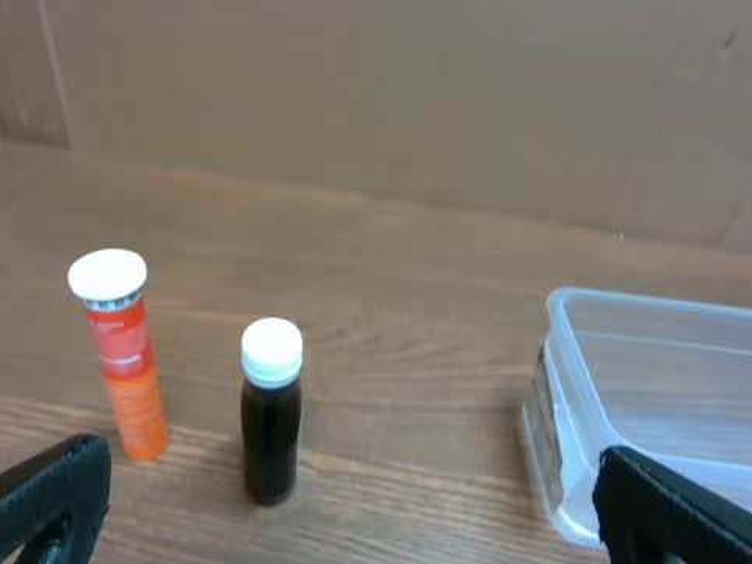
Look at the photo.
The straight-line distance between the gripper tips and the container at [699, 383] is 378 mm.
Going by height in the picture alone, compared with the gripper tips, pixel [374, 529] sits lower.
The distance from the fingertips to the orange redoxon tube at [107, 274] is 186 mm.
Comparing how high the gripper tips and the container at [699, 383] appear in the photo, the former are lower.
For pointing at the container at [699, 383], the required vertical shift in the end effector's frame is down.
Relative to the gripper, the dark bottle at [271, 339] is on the left.
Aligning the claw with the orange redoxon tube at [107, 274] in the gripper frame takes 114 mm left and 29 mm down.
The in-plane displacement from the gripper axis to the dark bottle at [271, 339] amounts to 39 mm left and 61 mm down.
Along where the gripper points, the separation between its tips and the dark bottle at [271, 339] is 140 mm.
